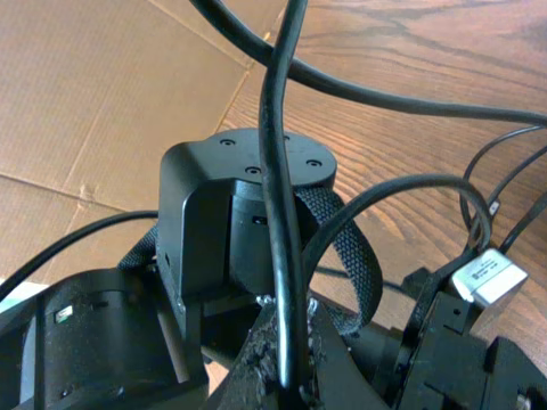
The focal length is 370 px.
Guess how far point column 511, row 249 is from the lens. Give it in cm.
Around 32cm.
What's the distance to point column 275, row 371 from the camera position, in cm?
Around 7cm.
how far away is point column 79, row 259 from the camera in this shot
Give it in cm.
Around 79cm.
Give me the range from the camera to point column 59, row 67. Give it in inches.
Around 25in.
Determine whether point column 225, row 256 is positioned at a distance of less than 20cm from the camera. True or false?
True.
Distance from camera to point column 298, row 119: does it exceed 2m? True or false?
False.
